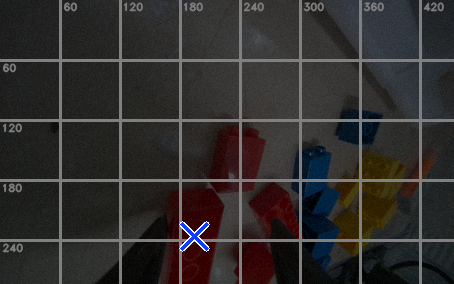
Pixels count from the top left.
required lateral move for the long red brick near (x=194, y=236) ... Left.
